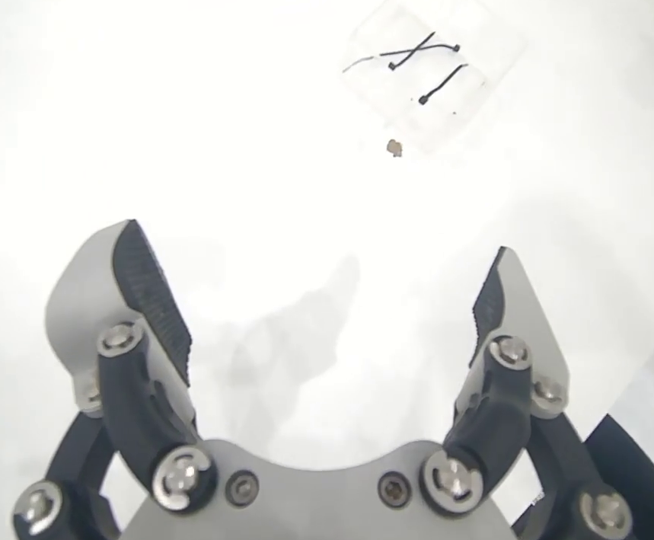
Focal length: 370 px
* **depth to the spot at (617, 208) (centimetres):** 28.6
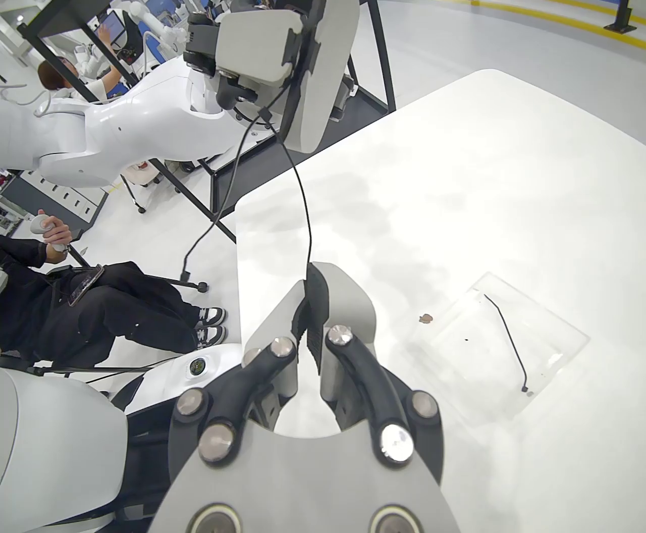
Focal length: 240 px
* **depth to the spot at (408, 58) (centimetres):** 164.2
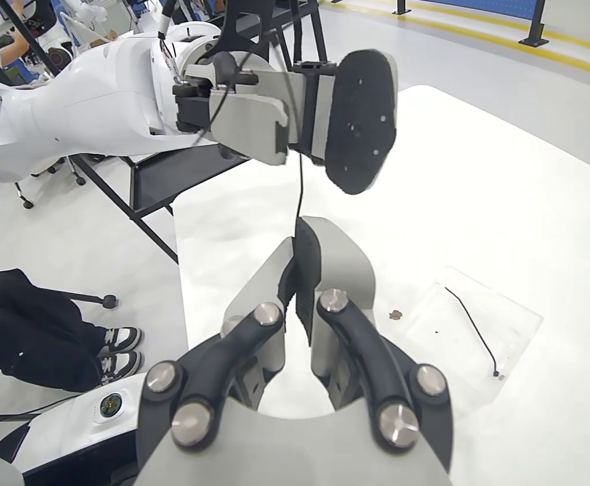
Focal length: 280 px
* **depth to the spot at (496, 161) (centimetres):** 40.1
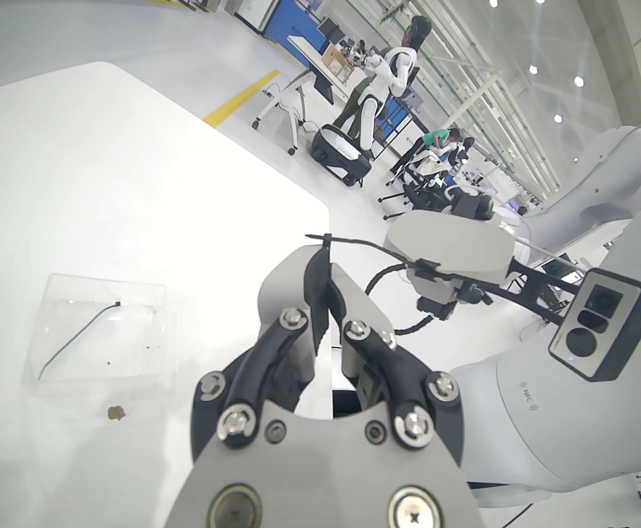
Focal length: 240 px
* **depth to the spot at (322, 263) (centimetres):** 11.2
